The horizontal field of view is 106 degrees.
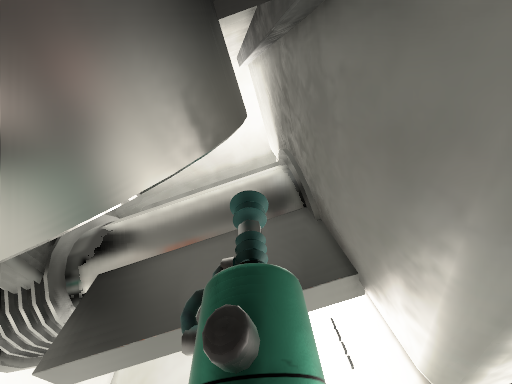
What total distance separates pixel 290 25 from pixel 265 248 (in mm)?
223

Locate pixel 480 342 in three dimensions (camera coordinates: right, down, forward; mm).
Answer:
(139, 93, 119)

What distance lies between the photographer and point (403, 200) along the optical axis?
0.427ft

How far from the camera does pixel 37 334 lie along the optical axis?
405 millimetres

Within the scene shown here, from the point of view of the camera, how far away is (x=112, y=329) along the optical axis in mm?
301

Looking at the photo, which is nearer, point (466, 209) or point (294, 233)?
point (466, 209)

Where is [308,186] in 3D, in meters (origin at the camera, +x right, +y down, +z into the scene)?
(0.102, -0.011, 0.376)

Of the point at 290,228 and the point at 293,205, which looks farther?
the point at 293,205

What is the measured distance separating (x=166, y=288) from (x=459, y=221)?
1.260 feet

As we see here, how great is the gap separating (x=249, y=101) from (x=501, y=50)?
2.724 metres

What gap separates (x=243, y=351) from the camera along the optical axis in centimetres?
4.2

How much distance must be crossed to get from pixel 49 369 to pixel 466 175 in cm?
50.9

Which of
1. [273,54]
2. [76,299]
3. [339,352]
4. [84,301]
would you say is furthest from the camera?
[339,352]

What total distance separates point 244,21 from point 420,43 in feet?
0.807

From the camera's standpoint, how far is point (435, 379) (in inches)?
6.71

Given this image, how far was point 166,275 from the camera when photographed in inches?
14.25

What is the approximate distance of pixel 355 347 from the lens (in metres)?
0.489

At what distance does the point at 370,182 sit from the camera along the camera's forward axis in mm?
162

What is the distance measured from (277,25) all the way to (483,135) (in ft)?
0.576

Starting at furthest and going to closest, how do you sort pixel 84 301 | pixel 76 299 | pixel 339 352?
pixel 339 352
pixel 76 299
pixel 84 301

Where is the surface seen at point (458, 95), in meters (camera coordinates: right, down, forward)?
(0.083, -0.039, 0.079)

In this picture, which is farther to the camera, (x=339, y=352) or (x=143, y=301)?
(x=339, y=352)

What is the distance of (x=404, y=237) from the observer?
5.58 inches
